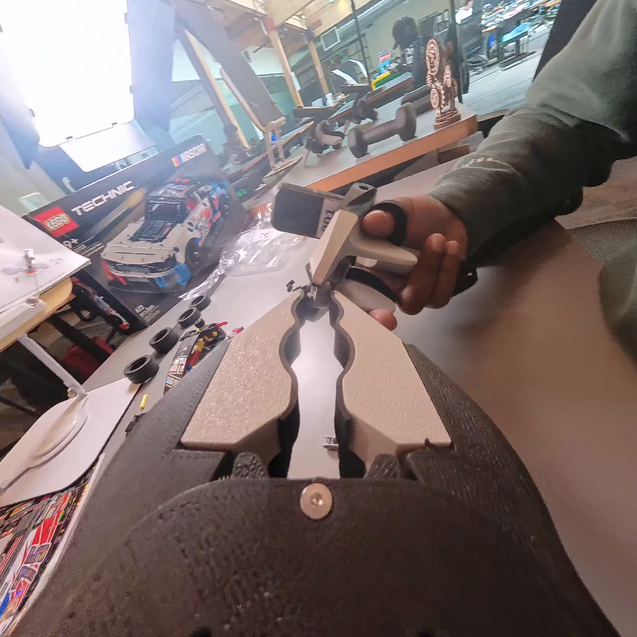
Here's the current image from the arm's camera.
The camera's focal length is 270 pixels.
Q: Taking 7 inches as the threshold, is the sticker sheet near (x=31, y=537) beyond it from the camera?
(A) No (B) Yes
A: (B) Yes
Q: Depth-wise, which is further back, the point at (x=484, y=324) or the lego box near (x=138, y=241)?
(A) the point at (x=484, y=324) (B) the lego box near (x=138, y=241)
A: (B) the lego box near (x=138, y=241)
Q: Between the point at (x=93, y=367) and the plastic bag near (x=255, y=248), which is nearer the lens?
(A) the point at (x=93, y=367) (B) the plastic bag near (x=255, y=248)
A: (B) the plastic bag near (x=255, y=248)
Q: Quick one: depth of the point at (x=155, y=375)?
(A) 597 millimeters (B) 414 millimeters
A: (B) 414 millimeters
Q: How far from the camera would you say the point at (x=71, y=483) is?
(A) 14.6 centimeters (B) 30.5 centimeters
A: (B) 30.5 centimeters
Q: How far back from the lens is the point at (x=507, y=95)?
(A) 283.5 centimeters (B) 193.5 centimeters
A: (A) 283.5 centimeters
